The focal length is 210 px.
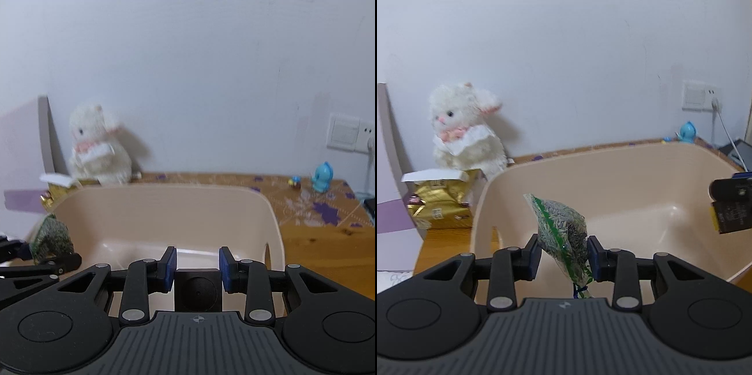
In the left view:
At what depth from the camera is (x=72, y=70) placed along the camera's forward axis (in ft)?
1.57

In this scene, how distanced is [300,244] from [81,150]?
508mm

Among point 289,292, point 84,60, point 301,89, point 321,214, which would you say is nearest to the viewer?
point 289,292

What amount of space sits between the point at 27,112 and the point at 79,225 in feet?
1.62

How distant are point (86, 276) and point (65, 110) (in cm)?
63.5

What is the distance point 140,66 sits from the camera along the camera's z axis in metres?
0.46

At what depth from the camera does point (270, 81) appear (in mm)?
417

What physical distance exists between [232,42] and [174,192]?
360 mm

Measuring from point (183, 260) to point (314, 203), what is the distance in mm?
309

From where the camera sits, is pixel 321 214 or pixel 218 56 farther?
pixel 218 56

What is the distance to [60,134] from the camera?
59.4 centimetres

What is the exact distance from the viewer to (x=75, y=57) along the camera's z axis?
1.499 ft

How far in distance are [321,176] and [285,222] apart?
0.533ft

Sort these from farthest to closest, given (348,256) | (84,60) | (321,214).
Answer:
(84,60) > (321,214) > (348,256)

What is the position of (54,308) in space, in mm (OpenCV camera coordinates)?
(-44, 38, 51)

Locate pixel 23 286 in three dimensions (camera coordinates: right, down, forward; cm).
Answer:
(-12.3, 6.9, 11.1)

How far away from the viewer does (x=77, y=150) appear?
1.561 feet

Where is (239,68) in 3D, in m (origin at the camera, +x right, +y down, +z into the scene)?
(0.110, -0.267, 0.420)

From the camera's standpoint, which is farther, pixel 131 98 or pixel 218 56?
pixel 131 98

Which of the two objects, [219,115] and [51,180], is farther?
[219,115]

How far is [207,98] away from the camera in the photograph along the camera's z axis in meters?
0.47

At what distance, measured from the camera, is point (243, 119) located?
0.48 metres

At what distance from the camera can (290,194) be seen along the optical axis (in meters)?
0.45
